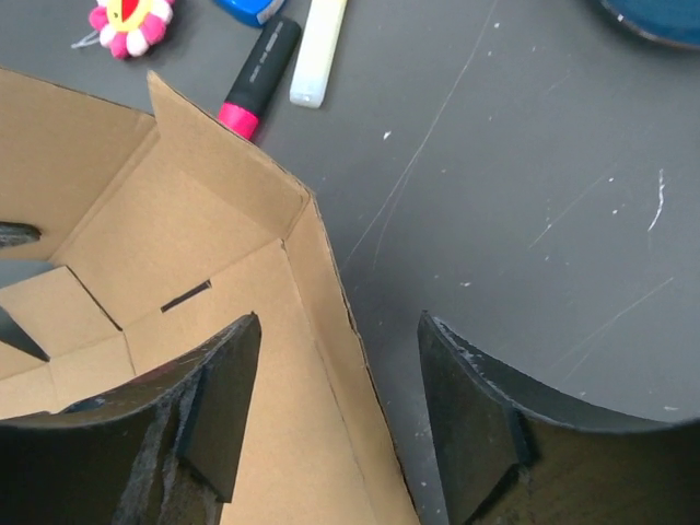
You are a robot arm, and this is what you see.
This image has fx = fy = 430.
Question: How far are point <35, 182> and point <431, 161> from each other?
A. 0.218 m
B. 0.464 m
Answer: A

Question: From this vantage point, how far off is point <314, 185>?
A. 0.503 m
B. 0.169 m
C. 0.292 m
Answer: C

Question: Measure how far point <103, 368> and point <162, 203> are from each other.
A. 0.287 m
B. 0.085 m
C. 0.157 m
Answer: C

Question: What's the depth of point <103, 368> in this frame?
A. 0.075 m
B. 0.039 m
C. 0.287 m
D. 0.147 m
Answer: C

Question: Straight-line distance, point <539, 318> to point <314, 185>?
A. 0.279 m
B. 0.105 m
C. 0.456 m
D. 0.171 m
Answer: D

